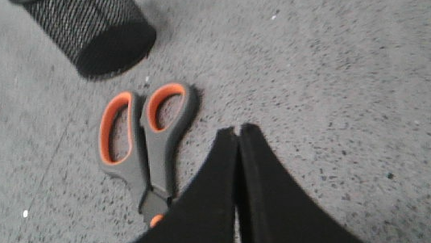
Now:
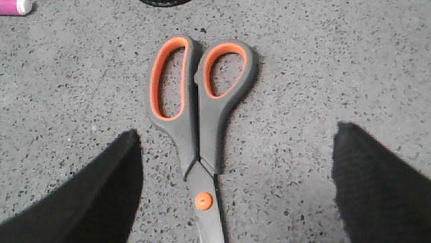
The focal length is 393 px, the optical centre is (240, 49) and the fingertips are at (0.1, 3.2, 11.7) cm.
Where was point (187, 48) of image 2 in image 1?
[130, 100]
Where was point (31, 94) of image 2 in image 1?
out of view
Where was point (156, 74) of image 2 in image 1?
[105, 130]
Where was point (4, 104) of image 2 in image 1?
out of view
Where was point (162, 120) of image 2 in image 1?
[112, 165]
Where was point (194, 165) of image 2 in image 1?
[147, 196]
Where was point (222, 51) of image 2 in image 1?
[163, 94]
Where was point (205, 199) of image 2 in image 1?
[157, 218]
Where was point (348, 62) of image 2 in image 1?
[274, 72]
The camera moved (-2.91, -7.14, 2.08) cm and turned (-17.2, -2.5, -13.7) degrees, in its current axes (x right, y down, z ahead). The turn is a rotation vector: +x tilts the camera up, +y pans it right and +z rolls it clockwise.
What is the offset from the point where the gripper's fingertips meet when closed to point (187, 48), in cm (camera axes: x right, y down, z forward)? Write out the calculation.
In image 1: (130, 100)
Lens distortion: small
Without the rotation = (130, 100) rotated by (17.2, 2.5, 13.7) degrees = (152, -44)
Parallax in y = -44 - 48 = -92 px
Pixels from centre = -44 - 49 = -93 px
Depth = (focal length · move down - pixels from centre · move ahead) / parallax = (393 · (-7.14) - (-93) · 2.08) / (-92) = (-2806.02 - (-193.44)) / (-92) = -2612.58 / (-92) = 28.4 cm
Right of the camera = (x - centre x) · depth / focal length = (187 - 240) · 28.4 / 393 = -3.8 cm
Down from the camera = (y - centre y) · depth / focal length = (48 - 49) · 28.4 / 393 = -0.1 cm
Offset = (right, down, depth) - fingertips = (-3.8, -0.1, 28.4) - (0.1, 3.2, 11.7) = (-3.9, -3.3, 16.7) cm
Between the fingers? no
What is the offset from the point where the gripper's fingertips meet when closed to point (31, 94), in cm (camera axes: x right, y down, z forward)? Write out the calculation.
In image 1: out of view, so can't triangulate
Depth ≈ 30.5 cm
Right of the camera ≈ -16.0 cm
Down from the camera ≈ 3.4 cm
Offset = (right, down, depth) - fingertips = (-16.0, 3.4, 30.5) - (0.1, 3.2, 11.7) = (-16.1, 0.2, 18.8) cm
Between the fingers? no
